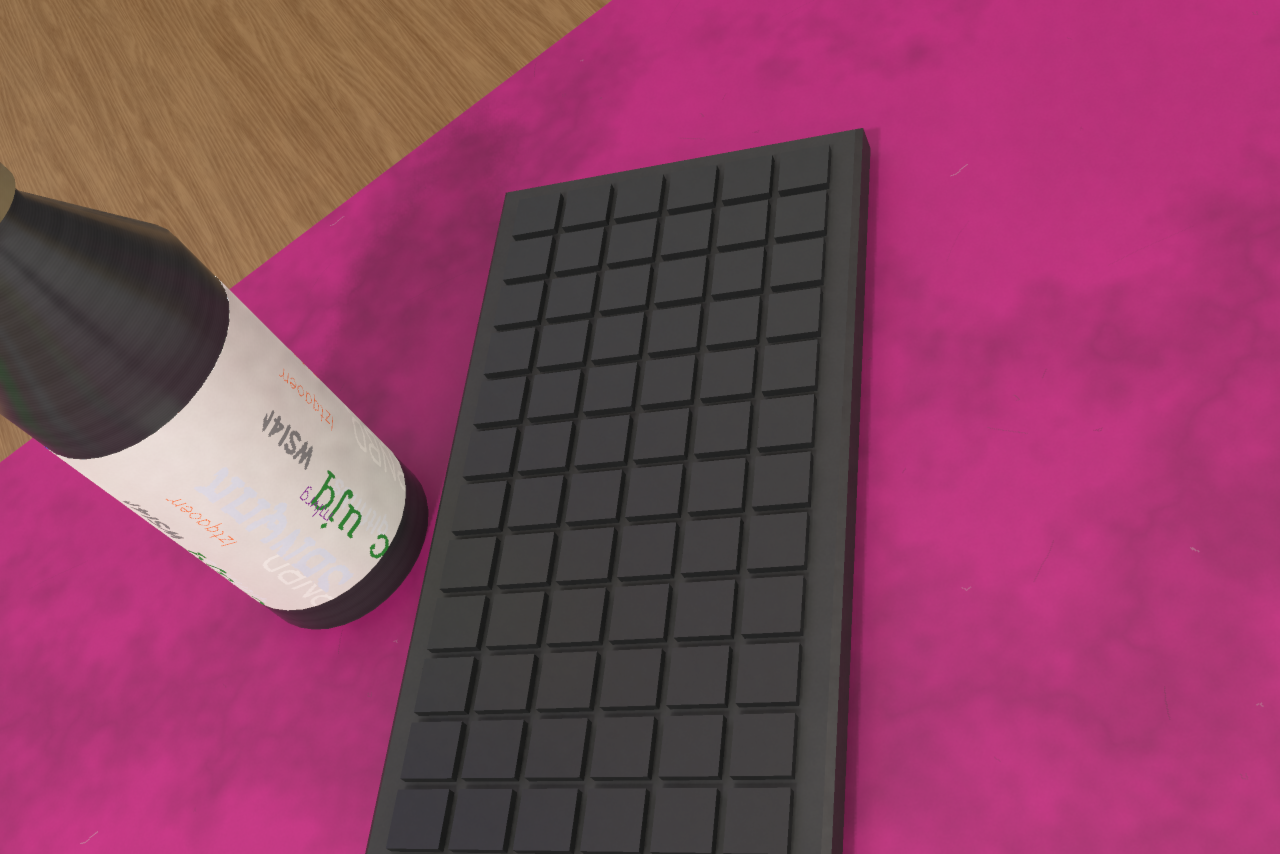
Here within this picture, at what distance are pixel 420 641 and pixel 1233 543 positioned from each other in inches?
8.76

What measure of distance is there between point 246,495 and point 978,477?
0.659ft

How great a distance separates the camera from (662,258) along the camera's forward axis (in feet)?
1.48

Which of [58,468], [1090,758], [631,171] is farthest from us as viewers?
[58,468]

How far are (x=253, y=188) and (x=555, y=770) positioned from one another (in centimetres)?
191.1

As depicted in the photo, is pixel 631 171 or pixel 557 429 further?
pixel 631 171

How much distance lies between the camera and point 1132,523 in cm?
36.2

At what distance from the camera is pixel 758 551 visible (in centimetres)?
37.9

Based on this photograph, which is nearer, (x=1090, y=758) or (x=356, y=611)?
(x=1090, y=758)

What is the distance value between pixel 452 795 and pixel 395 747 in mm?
26

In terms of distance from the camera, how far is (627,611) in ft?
1.26

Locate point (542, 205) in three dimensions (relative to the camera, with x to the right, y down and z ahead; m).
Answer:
(-0.034, -0.076, 0.483)

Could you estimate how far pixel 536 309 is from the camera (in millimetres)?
458

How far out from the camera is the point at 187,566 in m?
0.48

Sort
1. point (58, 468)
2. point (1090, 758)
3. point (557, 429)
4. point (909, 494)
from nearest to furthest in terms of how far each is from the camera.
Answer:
1. point (1090, 758)
2. point (909, 494)
3. point (557, 429)
4. point (58, 468)

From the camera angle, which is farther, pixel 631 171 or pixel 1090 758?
pixel 631 171

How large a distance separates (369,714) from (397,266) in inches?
6.99

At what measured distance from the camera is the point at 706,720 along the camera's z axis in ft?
1.18

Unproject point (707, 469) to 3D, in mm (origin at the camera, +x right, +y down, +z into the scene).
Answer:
(19, 12, 399)

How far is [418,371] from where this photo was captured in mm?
488

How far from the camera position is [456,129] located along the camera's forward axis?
55.0 centimetres

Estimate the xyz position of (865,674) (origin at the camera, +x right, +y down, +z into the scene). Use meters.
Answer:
(0.059, 0.065, 0.367)

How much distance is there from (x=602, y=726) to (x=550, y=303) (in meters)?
0.15
